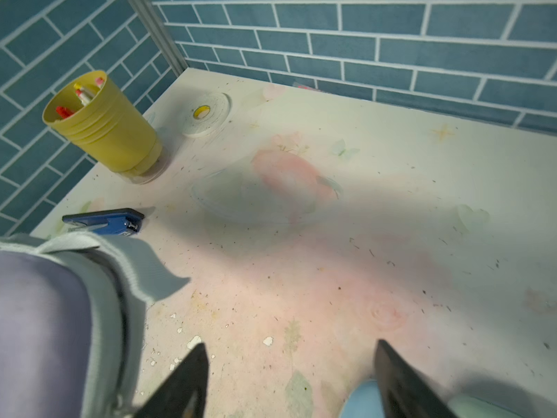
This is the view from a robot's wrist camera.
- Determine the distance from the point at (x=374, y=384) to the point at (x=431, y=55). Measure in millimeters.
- Around 411 mm, point to point.
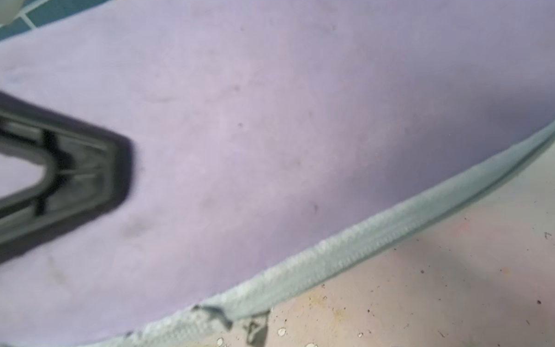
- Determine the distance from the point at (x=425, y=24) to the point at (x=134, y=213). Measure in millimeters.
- Around 93 mm, point to point.
